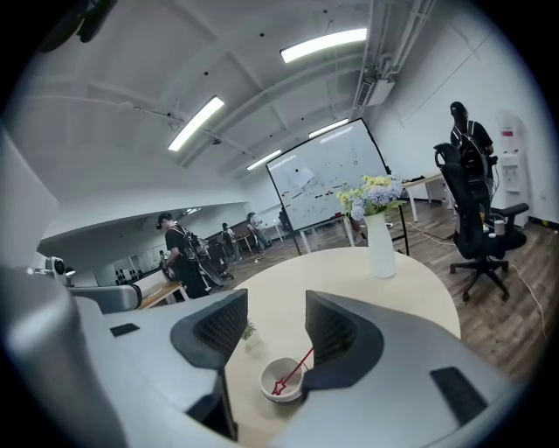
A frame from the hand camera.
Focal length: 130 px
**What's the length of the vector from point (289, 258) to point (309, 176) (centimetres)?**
They're about 195.8 centimetres apart.

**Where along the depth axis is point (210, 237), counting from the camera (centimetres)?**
Roughly 465.9 centimetres.

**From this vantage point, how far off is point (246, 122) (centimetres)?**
Estimated at 255.1 centimetres.

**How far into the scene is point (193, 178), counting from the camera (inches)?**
About 119.2 inches from the camera.

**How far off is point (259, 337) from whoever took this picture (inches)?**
13.1 inches or so.

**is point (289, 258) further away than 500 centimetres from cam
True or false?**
False

